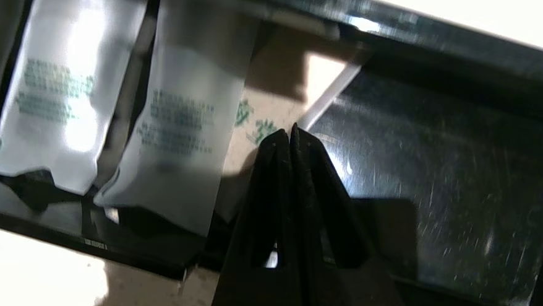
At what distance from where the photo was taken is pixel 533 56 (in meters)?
0.098

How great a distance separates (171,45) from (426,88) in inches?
3.58

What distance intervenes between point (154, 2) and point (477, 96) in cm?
11.5

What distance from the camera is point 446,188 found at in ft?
0.504

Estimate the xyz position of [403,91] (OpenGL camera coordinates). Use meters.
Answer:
(0.048, 0.022, -0.150)

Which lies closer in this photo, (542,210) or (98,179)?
(98,179)

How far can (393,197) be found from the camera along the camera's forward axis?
155 mm

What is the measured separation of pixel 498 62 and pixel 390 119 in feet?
0.185

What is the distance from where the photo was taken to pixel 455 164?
15.3 centimetres

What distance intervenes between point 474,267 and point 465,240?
0.012 metres

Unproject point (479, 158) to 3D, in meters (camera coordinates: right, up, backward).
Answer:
(0.077, -0.002, -0.153)

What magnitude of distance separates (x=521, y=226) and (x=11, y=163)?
0.182m

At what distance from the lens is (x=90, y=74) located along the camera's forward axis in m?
0.125

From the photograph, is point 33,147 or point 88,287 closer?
point 33,147

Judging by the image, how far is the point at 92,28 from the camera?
0.124 meters

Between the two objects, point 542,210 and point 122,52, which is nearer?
point 122,52

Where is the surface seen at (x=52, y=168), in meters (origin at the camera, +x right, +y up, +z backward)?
(-0.070, -0.005, -0.127)

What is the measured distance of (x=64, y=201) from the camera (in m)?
0.128

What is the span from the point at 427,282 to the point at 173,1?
135 millimetres

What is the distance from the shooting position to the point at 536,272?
157 millimetres

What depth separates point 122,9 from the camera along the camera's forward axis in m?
0.124
